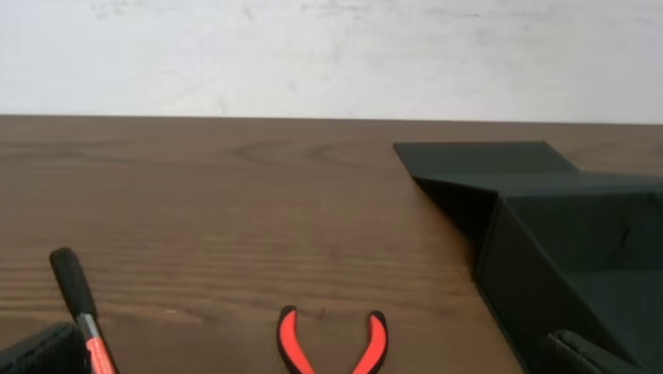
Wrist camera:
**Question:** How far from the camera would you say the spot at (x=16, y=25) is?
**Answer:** 52.8 centimetres

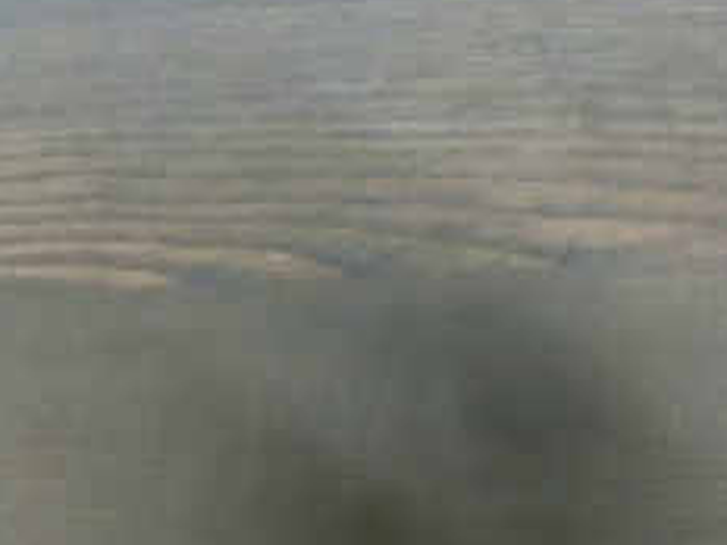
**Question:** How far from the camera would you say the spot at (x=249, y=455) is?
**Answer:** 33.5 centimetres

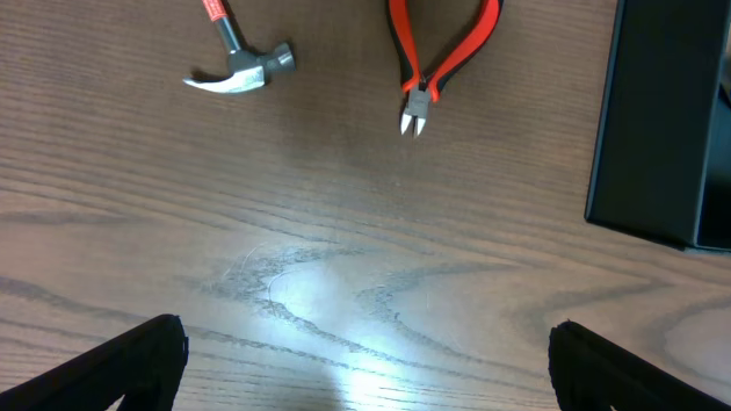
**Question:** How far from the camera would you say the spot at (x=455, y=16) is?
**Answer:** 23.8 centimetres

